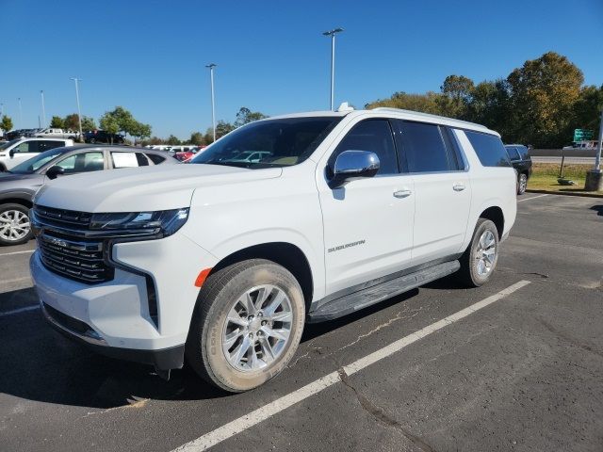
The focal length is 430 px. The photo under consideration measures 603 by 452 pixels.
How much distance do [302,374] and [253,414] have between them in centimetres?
58

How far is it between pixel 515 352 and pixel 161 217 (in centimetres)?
297

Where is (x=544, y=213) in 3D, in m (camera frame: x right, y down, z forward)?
(6.51, -0.34, 11.55)

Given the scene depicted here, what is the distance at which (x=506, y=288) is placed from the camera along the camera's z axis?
16.9 feet

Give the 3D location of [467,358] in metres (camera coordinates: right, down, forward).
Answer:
(1.31, 1.04, 3.39)

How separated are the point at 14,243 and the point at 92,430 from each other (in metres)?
5.98

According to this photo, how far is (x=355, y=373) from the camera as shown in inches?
124

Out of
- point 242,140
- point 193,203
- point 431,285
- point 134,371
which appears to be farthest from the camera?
point 431,285

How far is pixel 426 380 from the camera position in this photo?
3055 mm

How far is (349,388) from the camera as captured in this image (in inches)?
116

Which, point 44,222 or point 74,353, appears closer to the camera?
point 44,222

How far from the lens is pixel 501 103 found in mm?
51562

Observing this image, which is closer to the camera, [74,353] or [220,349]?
[220,349]

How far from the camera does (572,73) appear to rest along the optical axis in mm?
45562

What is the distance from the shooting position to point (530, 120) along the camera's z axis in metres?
49.3

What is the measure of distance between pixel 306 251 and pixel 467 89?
61.9 metres

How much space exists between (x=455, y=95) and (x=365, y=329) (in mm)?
61893

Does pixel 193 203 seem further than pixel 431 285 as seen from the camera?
No

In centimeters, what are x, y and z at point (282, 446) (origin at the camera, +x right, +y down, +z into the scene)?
(-11, 123, 239)

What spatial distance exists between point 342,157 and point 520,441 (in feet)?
6.73

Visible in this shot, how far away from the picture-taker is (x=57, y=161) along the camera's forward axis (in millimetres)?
7488

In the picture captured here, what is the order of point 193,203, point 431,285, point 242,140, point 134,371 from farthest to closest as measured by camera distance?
point 431,285 → point 242,140 → point 134,371 → point 193,203

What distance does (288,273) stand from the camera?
2.90 metres
